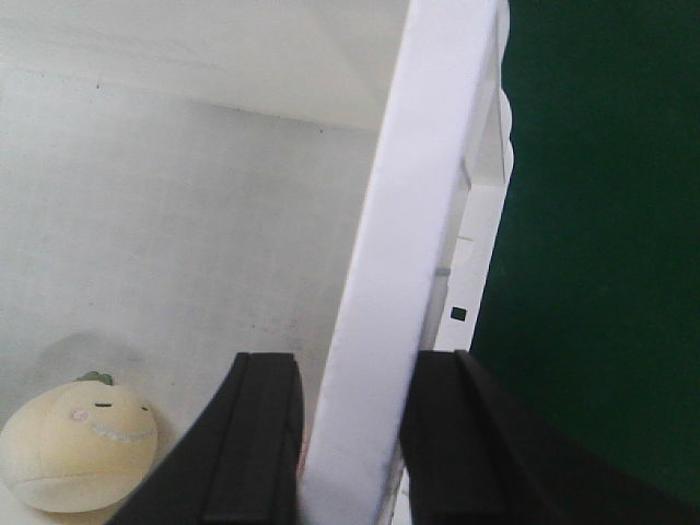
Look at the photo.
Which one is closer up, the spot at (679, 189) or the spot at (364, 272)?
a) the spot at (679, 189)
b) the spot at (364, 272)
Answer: b
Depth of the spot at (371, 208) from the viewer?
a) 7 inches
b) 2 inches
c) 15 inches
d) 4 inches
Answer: d
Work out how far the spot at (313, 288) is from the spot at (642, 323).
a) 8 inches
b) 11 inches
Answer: a
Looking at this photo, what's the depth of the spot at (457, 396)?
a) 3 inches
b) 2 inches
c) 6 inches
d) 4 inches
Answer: d
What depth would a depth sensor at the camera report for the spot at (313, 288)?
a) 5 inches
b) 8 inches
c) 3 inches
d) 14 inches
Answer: d
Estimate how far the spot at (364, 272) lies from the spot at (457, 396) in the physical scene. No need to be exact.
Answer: 1 inch
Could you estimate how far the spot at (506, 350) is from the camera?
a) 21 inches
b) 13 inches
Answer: b
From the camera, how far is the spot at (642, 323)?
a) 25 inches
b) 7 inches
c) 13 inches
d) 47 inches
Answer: c
